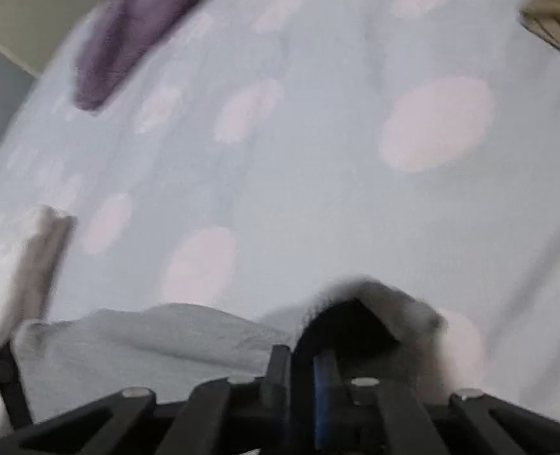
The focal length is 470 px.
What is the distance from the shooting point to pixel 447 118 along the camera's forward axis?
0.25m

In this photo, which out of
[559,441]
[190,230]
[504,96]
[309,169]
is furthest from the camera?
[190,230]

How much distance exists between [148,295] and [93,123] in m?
0.42

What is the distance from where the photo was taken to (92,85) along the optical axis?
683 mm

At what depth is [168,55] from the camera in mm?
605

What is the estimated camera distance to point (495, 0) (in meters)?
0.27

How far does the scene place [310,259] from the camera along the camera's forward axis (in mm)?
269

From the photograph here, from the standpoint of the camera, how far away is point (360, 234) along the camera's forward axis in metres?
0.25

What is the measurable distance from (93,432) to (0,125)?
220.4 centimetres

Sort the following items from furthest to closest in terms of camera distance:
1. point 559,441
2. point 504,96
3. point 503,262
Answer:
point 504,96
point 503,262
point 559,441

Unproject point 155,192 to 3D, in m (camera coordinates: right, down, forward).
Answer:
(-0.113, -0.032, 0.428)

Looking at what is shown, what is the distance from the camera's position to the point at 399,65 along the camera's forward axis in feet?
0.99

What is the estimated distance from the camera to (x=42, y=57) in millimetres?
1932

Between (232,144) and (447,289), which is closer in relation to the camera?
(447,289)

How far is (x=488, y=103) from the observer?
240 millimetres

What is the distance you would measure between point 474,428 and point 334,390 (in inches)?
1.30

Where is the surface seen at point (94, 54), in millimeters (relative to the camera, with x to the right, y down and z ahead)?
(-281, -262, 663)

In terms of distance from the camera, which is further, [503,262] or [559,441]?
[503,262]

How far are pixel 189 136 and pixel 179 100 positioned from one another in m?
0.08

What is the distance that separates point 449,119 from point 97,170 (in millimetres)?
448

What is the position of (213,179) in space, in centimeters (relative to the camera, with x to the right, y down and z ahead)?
(-5.2, -3.8, 37.5)

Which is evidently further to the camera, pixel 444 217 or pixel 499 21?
pixel 499 21

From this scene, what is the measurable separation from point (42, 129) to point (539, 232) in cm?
99.0
